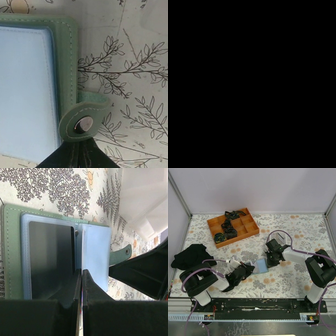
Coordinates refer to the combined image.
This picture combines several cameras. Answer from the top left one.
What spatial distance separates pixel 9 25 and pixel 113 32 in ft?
0.17

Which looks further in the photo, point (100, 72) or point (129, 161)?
point (129, 161)

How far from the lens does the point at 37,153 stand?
15.7cm

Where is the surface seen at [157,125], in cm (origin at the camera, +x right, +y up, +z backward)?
(4.2, -2.4, -13.5)

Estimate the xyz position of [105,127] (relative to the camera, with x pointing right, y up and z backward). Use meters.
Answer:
(0.013, -0.027, -0.145)

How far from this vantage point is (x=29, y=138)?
0.15 m

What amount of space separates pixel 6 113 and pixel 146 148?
0.294 ft

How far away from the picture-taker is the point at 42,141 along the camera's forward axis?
14.9cm

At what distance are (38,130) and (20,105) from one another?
20 millimetres

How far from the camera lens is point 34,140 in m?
0.15

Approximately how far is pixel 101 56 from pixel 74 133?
0.138 ft

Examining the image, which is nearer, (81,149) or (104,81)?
(81,149)

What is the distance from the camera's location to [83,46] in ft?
0.41

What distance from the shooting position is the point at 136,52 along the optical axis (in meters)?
0.12

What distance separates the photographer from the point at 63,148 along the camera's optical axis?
0.10 m

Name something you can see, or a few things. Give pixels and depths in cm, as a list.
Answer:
- pale blue page (11,85): 13.3 cm
- sage-green card holder (68,63): 12.6 cm

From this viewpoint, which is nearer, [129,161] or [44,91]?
[44,91]

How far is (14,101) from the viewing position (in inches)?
5.46
